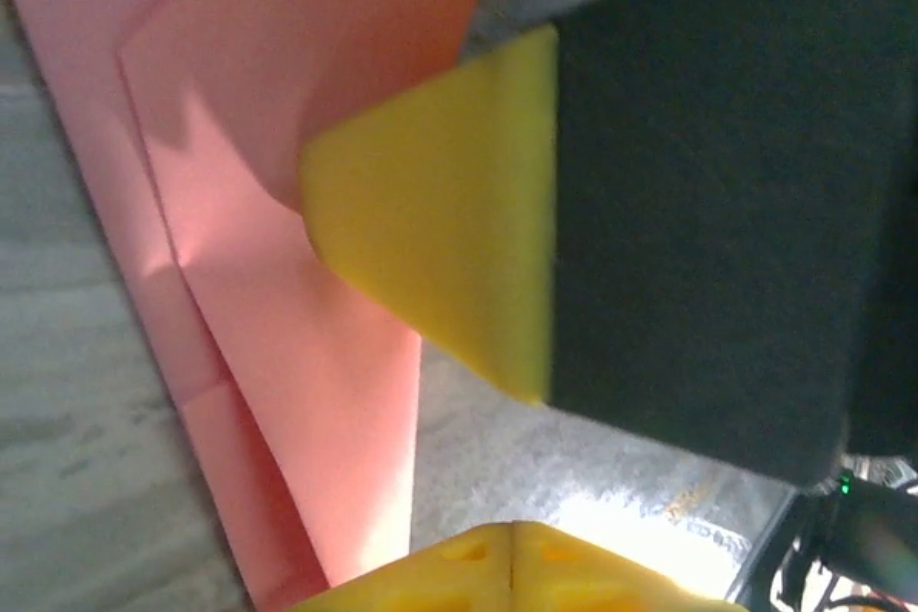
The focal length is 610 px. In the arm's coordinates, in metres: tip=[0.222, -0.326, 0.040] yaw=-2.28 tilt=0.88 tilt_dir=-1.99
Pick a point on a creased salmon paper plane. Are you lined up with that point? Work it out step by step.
Creased salmon paper plane: at (192, 74)
Going straight down, the gripper lands at: (400, 502)
Gap right in the picture ≈ -0.029 m
Gap up in the picture ≈ 0.070 m
Picture right, in the arm's axes = (cos(yaw), sin(yaw)) = (cos(-2.28), sin(-2.28)) = (-0.651, -0.759)
Picture up, in the arm's axes = (-sin(yaw), cos(yaw)) = (0.759, -0.651)
Move = gap right × picture right + gap up × picture up = -0.029 × (-0.651, -0.759) + 0.070 × (0.759, -0.651) = (0.072, -0.024) m
Goal = tip + move = (0.222, -0.326) + (0.072, -0.024) = (0.294, -0.350) m
Length of the move = √(0.072² + (-0.024)²) = 0.076 m
Lined up (within 0.02 m)? 0.076 ≥ 0.02, so no
